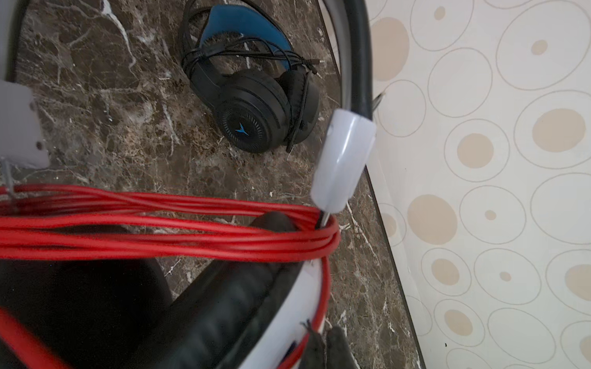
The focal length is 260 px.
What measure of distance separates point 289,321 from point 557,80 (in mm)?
467

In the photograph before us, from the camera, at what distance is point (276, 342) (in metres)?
0.09

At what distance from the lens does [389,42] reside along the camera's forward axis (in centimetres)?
49.5

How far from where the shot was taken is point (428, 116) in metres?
0.47

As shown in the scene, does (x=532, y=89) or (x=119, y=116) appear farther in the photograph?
(x=532, y=89)

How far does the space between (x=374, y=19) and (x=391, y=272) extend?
49.3cm

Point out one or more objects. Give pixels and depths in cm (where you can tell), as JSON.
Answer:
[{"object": "red cord", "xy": [155, 225]}, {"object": "white earcup", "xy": [268, 350], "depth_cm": 9.0}, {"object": "black headphones", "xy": [251, 95], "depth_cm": 31.8}]

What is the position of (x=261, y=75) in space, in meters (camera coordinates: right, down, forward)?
(-0.039, -0.123, 0.330)

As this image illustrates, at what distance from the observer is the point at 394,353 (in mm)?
523

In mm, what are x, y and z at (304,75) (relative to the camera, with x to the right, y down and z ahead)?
(16, -146, 383)

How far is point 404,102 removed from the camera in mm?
501

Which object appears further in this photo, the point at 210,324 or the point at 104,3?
the point at 104,3

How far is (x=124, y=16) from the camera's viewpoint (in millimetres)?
344

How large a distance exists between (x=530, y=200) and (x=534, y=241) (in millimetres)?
67

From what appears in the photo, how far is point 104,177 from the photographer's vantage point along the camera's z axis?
1.004 feet

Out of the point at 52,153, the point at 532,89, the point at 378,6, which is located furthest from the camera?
the point at 378,6

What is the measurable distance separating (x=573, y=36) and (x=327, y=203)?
444 mm

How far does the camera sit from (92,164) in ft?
0.99
